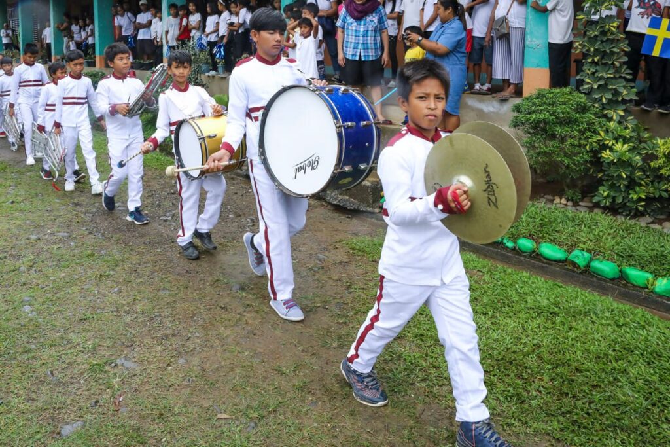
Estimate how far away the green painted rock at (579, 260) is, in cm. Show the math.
Opposite edges: (569, 254), (589, 264)
Real span: about 17.8 cm
Apparent span = sqrt((589 - 569)^2 + (264 - 254)^2) = 22 px
Focal length: about 660 px
Distance = focal length * real span / apparent span = 660 * 17.8 / 22 = 534.0 cm
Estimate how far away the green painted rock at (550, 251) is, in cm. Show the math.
Opposite edges: (537, 248), (567, 257)
Real span: about 25.4 cm
Apparent span = sqrt((567 - 537)^2 + (257 - 248)^2) = 31 px
Distance = focal length * real span / apparent span = 660 * 25.4 / 31 = 540.8 cm
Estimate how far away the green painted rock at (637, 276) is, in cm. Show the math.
Opposite edges: (621, 272), (653, 283)
Real span: about 25.1 cm
Apparent span = sqrt((653 - 621)^2 + (283 - 272)^2) = 34 px
Distance = focal length * real span / apparent span = 660 * 25.1 / 34 = 487.2 cm
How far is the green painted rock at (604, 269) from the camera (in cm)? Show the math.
Opposite edges: (589, 265), (620, 273)
Real span: about 24.3 cm
Apparent span = sqrt((620 - 589)^2 + (273 - 265)^2) = 32 px
Distance = focal length * real span / apparent span = 660 * 24.3 / 32 = 501.2 cm
